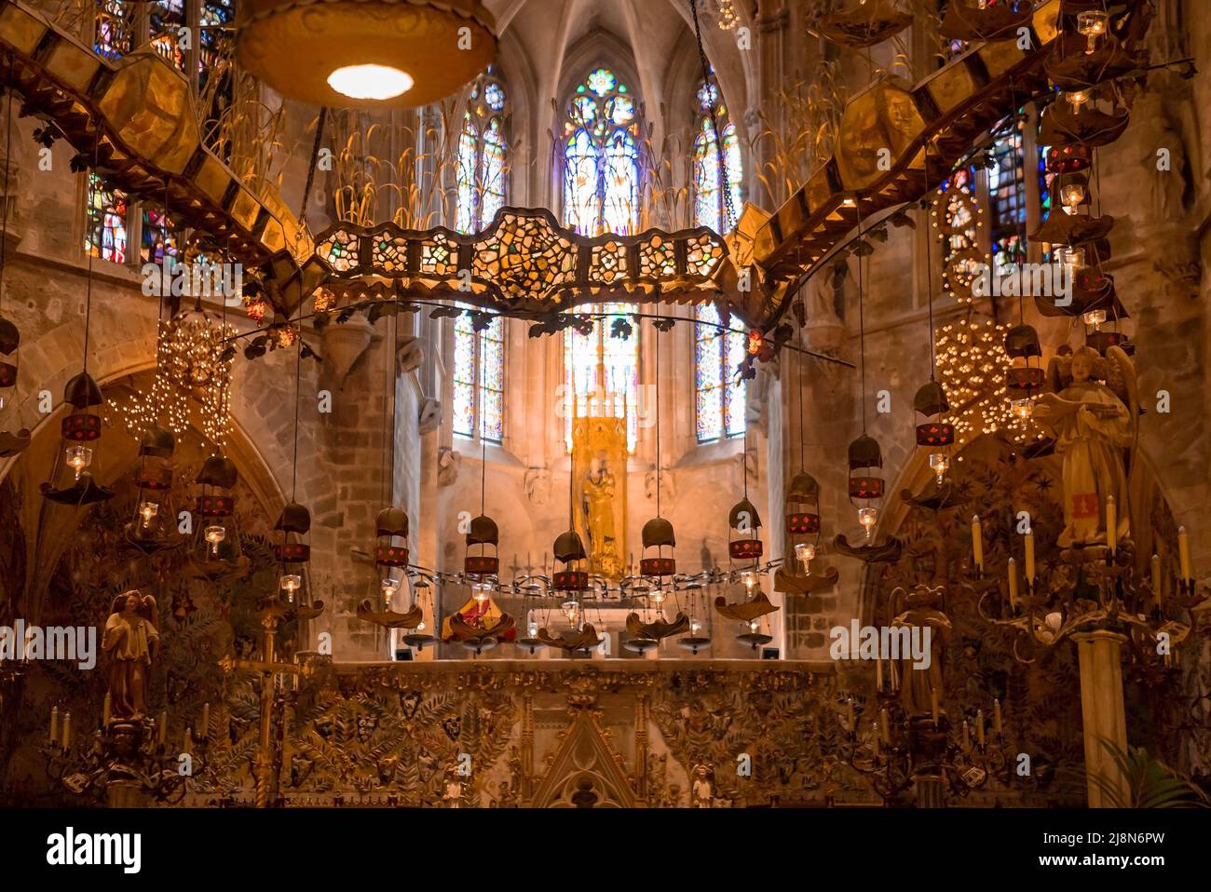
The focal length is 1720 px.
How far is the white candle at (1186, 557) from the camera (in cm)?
993.0
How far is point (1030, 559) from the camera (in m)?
9.559
